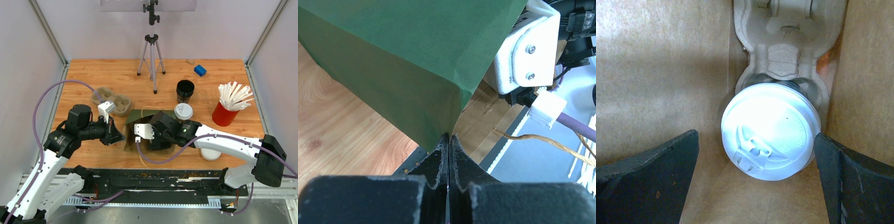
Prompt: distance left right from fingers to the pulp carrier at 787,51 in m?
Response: right 0.03 m

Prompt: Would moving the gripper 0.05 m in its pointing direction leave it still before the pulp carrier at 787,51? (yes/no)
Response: yes

